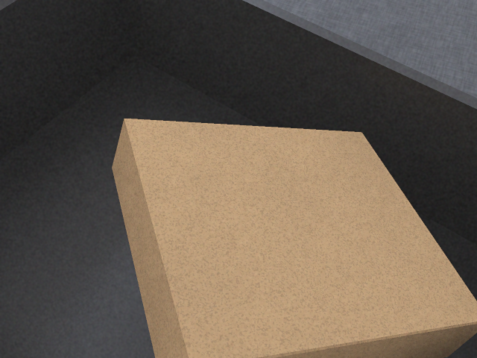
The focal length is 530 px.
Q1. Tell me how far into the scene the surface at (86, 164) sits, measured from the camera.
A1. 43.7 cm

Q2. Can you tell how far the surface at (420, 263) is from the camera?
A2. 27.2 cm

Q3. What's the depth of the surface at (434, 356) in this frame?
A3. 27.5 cm

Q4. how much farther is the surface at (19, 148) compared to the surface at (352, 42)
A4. 9.0 cm

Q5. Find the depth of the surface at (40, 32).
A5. 40.5 cm

